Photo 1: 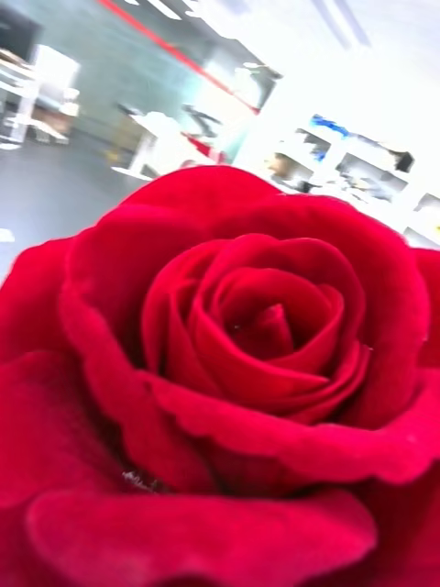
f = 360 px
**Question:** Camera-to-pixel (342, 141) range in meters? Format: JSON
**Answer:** {"answer_m": 5.60}

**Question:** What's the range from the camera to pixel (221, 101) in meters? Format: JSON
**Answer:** {"answer_m": 6.02}

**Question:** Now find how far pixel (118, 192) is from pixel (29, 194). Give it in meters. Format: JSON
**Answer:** {"answer_m": 1.36}

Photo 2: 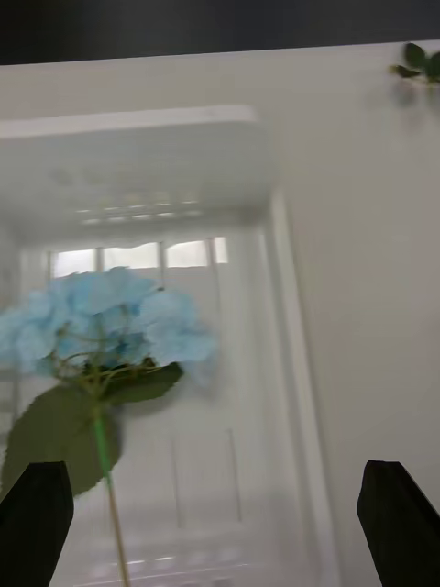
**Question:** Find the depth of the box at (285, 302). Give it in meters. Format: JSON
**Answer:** {"answer_m": 0.32}

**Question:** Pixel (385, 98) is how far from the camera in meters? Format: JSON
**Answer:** {"answer_m": 0.41}

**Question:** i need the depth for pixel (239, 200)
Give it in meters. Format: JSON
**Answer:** {"answer_m": 0.35}

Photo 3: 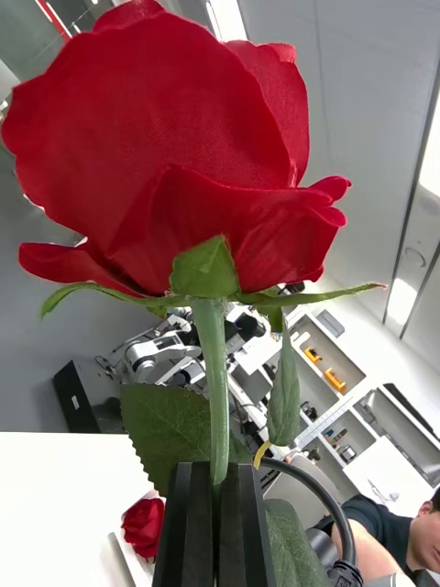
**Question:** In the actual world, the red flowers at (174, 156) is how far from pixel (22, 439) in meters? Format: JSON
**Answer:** {"answer_m": 0.71}

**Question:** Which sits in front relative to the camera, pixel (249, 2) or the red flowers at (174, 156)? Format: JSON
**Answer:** {"answer": "red flowers at (174, 156)"}

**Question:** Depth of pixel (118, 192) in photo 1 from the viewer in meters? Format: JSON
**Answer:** {"answer_m": 4.38}

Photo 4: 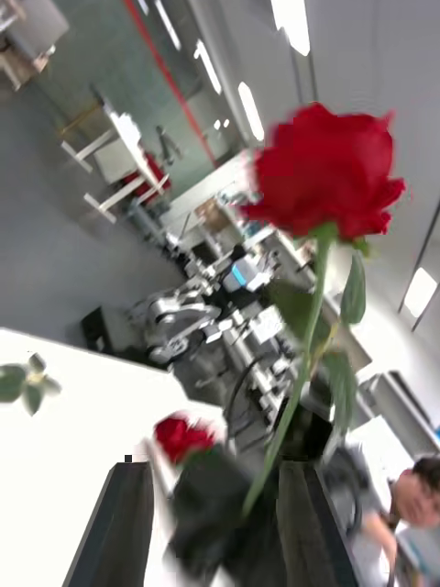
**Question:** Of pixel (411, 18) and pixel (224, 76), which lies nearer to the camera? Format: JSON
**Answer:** {"answer": "pixel (411, 18)"}

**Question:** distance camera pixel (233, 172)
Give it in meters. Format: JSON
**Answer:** {"answer_m": 6.69}

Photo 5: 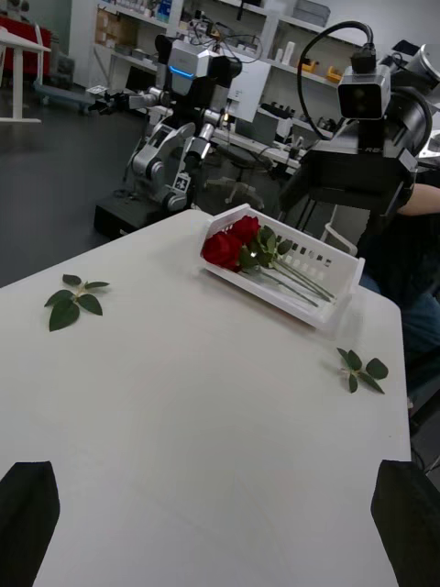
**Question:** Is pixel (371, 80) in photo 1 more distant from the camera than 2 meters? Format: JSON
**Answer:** {"answer": true}

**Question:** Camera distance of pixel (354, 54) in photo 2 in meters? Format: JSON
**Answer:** {"answer_m": 0.42}

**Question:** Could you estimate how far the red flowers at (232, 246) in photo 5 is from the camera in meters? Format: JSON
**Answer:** {"answer_m": 0.83}

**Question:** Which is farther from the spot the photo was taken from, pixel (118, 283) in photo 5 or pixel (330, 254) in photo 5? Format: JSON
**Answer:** {"answer": "pixel (330, 254) in photo 5"}

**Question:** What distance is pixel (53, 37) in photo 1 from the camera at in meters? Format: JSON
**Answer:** {"answer_m": 4.63}

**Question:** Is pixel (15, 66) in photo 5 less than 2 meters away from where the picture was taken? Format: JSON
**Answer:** {"answer": false}

